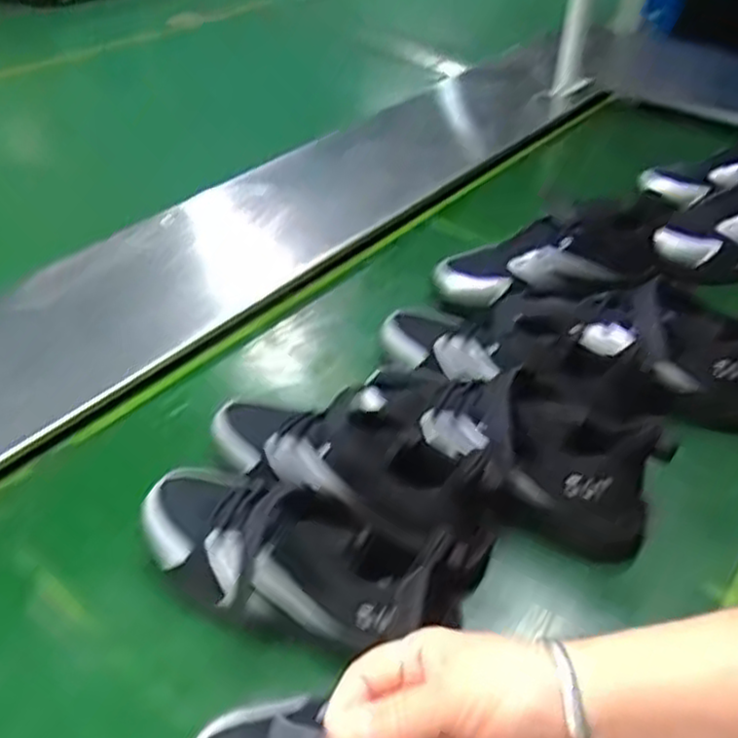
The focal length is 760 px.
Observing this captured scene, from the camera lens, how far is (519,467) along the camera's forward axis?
0.59 metres

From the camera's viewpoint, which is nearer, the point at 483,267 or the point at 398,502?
the point at 398,502

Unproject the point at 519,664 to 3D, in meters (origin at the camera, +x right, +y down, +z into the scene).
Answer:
(0.062, 0.121, 0.309)

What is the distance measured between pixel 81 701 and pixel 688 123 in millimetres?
1189

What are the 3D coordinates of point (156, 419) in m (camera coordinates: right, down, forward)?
(-0.199, 0.047, 0.706)

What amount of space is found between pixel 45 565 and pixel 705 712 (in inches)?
19.34

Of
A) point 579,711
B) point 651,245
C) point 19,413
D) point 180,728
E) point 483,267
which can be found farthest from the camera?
point 651,245

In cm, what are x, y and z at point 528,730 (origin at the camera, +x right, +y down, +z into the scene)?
(6.2, 14.1, 29.6)

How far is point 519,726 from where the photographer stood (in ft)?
0.97

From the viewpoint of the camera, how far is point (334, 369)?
0.83 meters

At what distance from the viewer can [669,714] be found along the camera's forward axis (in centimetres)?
29.4

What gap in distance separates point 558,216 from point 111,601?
605 mm

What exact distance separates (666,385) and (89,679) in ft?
1.78

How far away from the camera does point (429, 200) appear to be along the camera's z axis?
1.07 m

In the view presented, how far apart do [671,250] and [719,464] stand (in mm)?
284

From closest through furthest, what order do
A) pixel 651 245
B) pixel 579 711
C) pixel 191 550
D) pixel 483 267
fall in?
pixel 579 711 → pixel 191 550 → pixel 483 267 → pixel 651 245

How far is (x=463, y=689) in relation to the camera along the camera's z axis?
0.996 feet

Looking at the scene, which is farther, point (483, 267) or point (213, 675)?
point (483, 267)

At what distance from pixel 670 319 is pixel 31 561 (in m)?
0.59

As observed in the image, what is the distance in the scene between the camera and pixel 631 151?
1.25m

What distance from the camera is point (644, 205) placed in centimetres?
89.2

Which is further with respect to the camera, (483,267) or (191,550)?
(483,267)

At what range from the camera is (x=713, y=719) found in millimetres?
292
